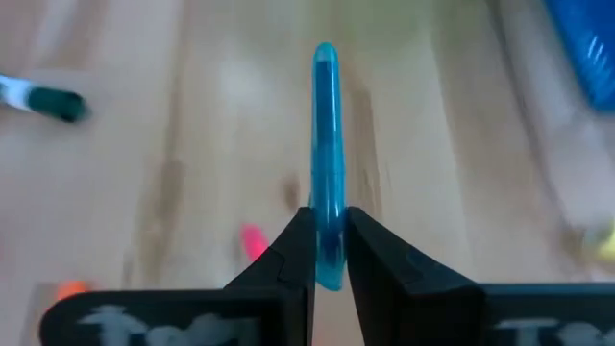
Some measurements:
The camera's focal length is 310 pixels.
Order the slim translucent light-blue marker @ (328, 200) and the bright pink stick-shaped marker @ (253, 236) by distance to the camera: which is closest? slim translucent light-blue marker
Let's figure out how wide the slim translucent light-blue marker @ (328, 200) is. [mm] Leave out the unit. 11
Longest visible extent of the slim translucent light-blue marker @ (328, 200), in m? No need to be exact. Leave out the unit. 0.09
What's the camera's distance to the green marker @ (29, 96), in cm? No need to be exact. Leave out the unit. 17
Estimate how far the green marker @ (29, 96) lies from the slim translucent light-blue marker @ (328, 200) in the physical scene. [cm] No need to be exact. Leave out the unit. 18
